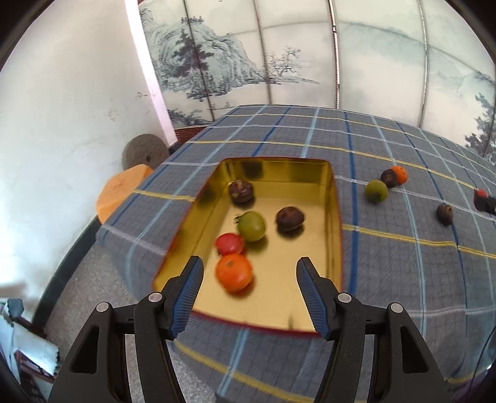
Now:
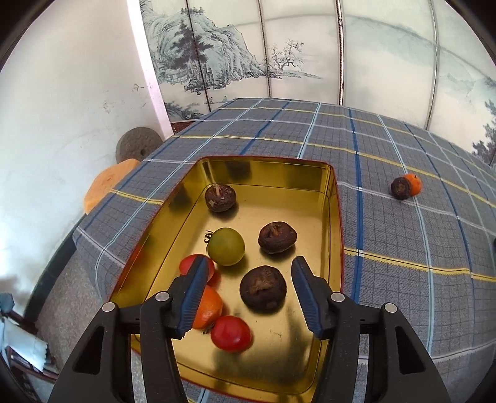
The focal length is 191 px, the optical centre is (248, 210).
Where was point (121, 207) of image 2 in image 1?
[147, 205]
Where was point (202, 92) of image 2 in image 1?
[204, 99]
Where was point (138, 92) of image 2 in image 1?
[141, 100]
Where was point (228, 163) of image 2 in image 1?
[244, 163]
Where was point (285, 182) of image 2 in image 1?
[292, 177]
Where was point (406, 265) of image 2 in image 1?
[395, 237]
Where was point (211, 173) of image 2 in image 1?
[232, 172]
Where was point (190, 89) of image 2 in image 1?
[193, 96]
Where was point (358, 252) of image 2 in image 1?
[354, 227]
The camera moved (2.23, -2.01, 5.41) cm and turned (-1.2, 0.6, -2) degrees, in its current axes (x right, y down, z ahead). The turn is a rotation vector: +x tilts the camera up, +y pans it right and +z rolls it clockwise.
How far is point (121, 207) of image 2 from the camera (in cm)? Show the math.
Same point in image 1: (147, 205)
Lens distortion: too large to triangulate
Estimated depth: about 27.5 cm
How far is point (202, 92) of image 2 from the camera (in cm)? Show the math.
Same point in image 1: (204, 99)
Lens distortion: too large to triangulate
Estimated depth: about 119.7 cm
